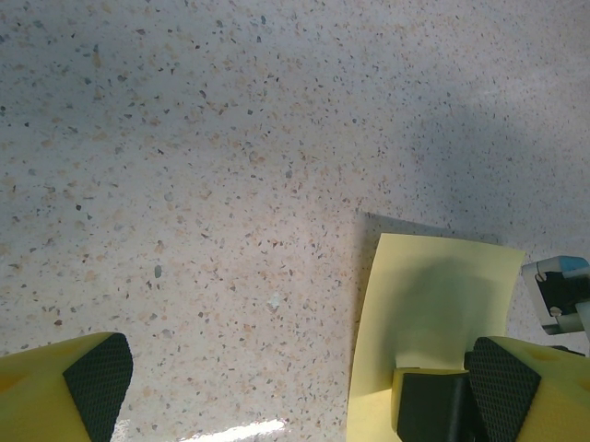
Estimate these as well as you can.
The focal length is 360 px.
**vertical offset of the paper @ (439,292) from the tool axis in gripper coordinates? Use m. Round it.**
down 0.10 meters

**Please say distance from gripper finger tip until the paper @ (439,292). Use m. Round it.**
0.21 meters

